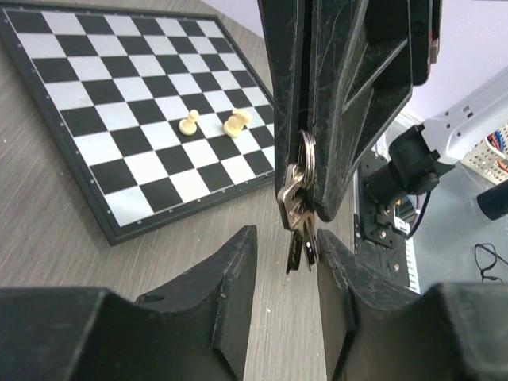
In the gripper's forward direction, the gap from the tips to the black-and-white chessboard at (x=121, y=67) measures 0.308 metres.
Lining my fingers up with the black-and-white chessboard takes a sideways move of 0.206 metres left.
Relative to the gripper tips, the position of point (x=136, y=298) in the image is lower.
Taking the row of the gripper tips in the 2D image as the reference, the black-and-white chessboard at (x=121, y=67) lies above it.
